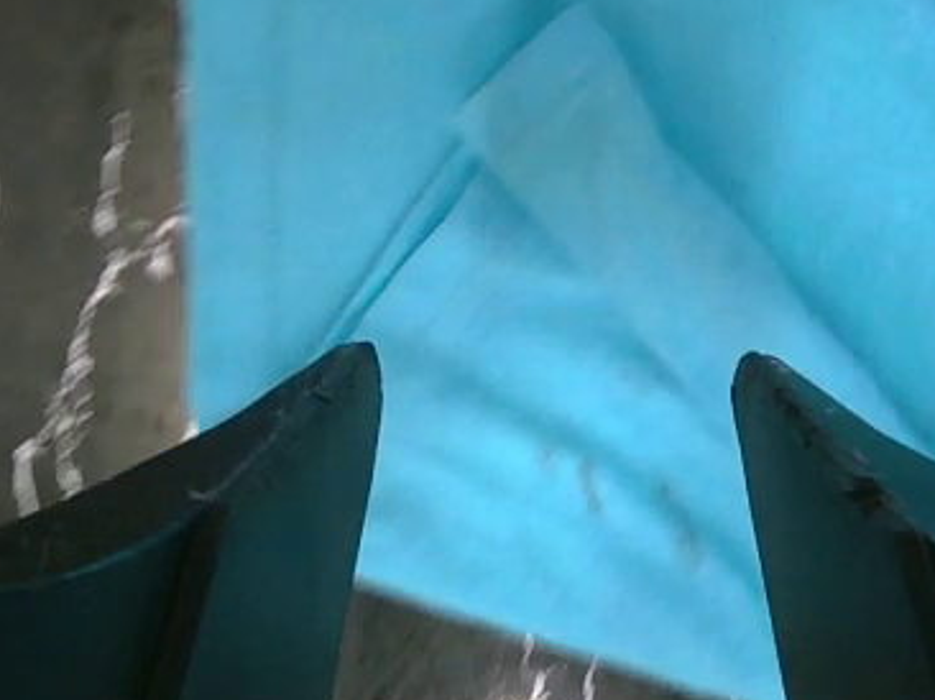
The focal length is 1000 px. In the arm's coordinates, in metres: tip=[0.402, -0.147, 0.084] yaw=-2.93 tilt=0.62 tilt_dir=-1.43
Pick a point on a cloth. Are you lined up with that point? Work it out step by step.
Cloth: at (882, 3)
Going straight down, the gripper lands at: (546, 280)
Error right in the picture ≈ 0.065 m
Error up in the picture ≈ 0.056 m
Picture right, in the arm's axes = (cos(yaw), sin(yaw)) = (cos(-2.93), sin(-2.93)) = (-0.978, -0.210)
Picture up, in the arm's axes = (-sin(yaw), cos(yaw)) = (0.210, -0.978)
Move = error right × picture right + error up × picture up = 0.065 × (-0.978, -0.210) + 0.056 × (0.210, -0.978) = (-0.052, -0.068) m
New position = tip + move = (0.402, -0.147) + (-0.052, -0.068) = (0.350, -0.215) m
Distance to move = √((-0.052)² + (-0.068)²) = 0.086 m
Lined up (within 0.02 m)? 0.086 ≥ 0.02, so no
